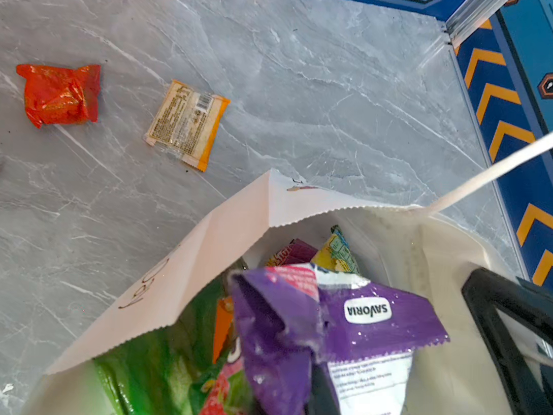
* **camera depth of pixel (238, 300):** 0.092 m
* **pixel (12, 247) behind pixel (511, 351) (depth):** 0.217 m
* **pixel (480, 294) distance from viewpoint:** 0.149 m
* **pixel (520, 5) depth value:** 0.612 m
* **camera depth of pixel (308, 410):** 0.078 m
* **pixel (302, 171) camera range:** 0.486 m
